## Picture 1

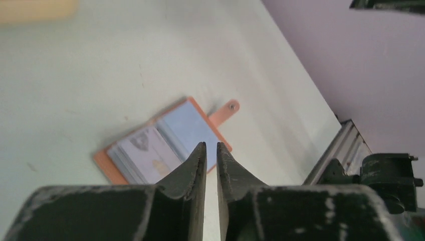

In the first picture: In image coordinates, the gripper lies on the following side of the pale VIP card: right.
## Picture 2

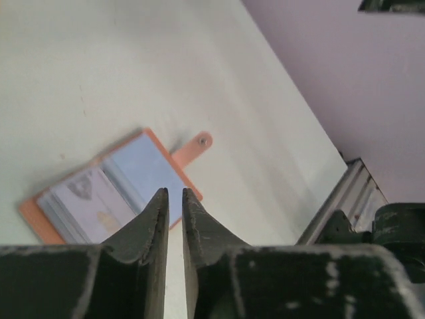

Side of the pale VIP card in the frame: left.
